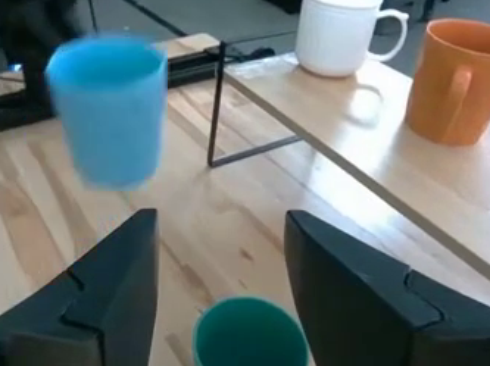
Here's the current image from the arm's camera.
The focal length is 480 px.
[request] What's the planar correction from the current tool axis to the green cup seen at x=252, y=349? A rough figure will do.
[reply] Right by 4 centimetres / down by 21 centimetres.
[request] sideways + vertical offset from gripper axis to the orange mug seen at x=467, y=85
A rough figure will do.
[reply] Right by 22 centimetres / down by 3 centimetres.
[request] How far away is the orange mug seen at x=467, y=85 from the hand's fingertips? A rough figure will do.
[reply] 38 centimetres.
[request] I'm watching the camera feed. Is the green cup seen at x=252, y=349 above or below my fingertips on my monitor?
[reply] Below.
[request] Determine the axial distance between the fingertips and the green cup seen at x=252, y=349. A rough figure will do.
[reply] 19 centimetres.
